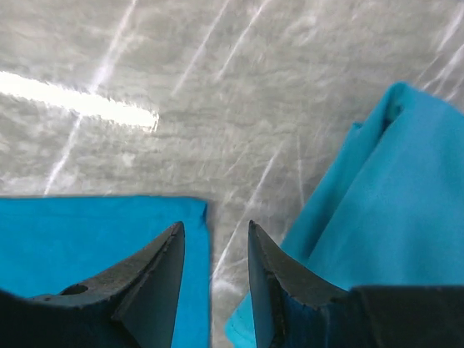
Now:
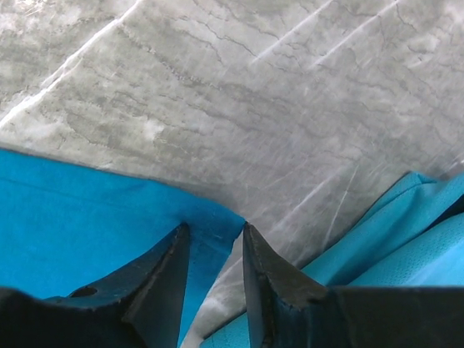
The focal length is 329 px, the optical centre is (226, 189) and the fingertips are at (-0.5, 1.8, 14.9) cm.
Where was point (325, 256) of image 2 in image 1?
[300, 220]
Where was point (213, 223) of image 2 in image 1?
[193, 213]
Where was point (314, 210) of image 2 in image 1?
[277, 184]
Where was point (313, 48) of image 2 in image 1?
[212, 67]
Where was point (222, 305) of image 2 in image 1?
[233, 285]
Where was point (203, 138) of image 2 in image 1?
[162, 154]
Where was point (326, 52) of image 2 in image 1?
[223, 65]
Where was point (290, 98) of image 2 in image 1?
[211, 105]
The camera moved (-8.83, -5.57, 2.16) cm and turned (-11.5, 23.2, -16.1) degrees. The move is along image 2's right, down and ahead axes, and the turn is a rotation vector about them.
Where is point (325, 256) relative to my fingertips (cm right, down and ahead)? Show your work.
In image 1: (300, 220)
Lens distortion: small
With the camera's turn undone = (300, 220) rotated by (11.5, -23.2, 16.1) degrees = (164, 154)
Parallax in x = 164 - 325 = -161 px
Pixels from centre = 164 - 226 = -62 px
Depth = (focal length * move right - pixels from centre * move ahead) / parallax = (329 * (-8.83) - (-62) * 2.16) / (-161) = (-2905.07 - (-133.92)) / (-161) = -2771.15 / (-161) = 17.2 cm
Right of the camera = (x - centre x) * depth / focal length = (325 - 226) * 17.2 / 329 = 5.2 cm
Down from the camera = (y - centre y) * depth / focal length = (256 - 189) * 17.2 / 329 = 3.5 cm
From the fingertips = (right, down, depth) - fingertips = (5.2, 3.5, 17.2) - (-0.5, 1.8, 14.9) = (5.7, 1.7, 2.3) cm
Between the fingers? no
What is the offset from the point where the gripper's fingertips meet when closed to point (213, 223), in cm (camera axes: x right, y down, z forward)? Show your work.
In image 1: (193, 213)
Lens distortion: small
With the camera's turn undone = (193, 213) rotated by (11.5, -23.2, 16.1) degrees = (48, 113)
Parallax in x = 48 - 213 = -165 px
Pixels from centre = 48 - 226 = -178 px
Depth = (focal length * move right - pixels from centre * move ahead) / parallax = (329 * (-8.83) - (-178) * 2.16) / (-165) = (-2905.07 - (-384.48)) / (-165) = -2520.59 / (-165) = 15.3 cm
Right of the camera = (x - centre x) * depth / focal length = (213 - 226) * 15.3 / 329 = -0.6 cm
Down from the camera = (y - centre y) * depth / focal length = (223 - 189) * 15.3 / 329 = 1.6 cm
From the fingertips = (right, down, depth) - fingertips = (-0.6, 1.6, 15.3) - (-0.5, 1.8, 14.9) = (-0.1, -0.2, 0.4) cm
Between the fingers? yes
